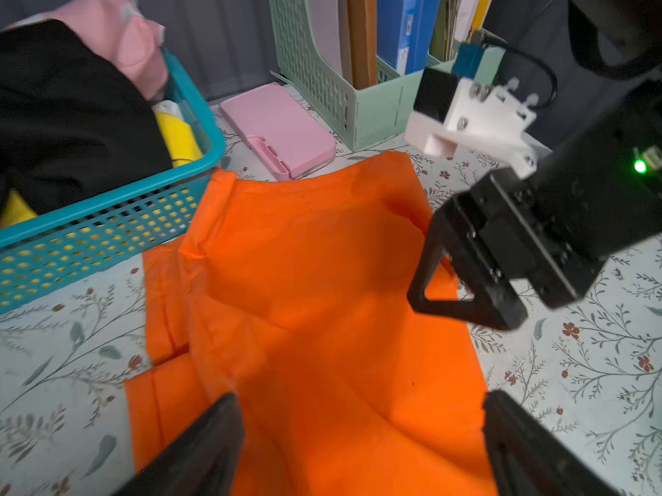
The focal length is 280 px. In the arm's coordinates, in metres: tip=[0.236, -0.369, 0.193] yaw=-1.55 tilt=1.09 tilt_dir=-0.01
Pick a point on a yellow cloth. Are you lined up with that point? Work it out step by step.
Yellow cloth: at (176, 131)
Where the gripper would land if it went straight down: (348, 433)
Gap right in the picture ≈ -0.175 m
Gap up in the picture ≈ 0.231 m
Picture right, in the arm's axes = (cos(yaw), sin(yaw)) = (cos(-1.55), sin(-1.55)) = (0.021, -1.000)
Picture up, in the arm's axes = (-sin(yaw), cos(yaw)) = (1.000, 0.021)
Move = gap right * picture right + gap up * picture up = -0.175 * (0.021, -1.000) + 0.231 * (1.000, 0.021) = (0.227, 0.180) m
Goal = tip + move = (0.236, -0.369) + (0.227, 0.180) = (0.463, -0.189) m
Distance to move = sqrt(0.227^2 + 0.180^2) = 0.290 m
Lined up (within 0.02 m)? 0.290 >= 0.02, so no
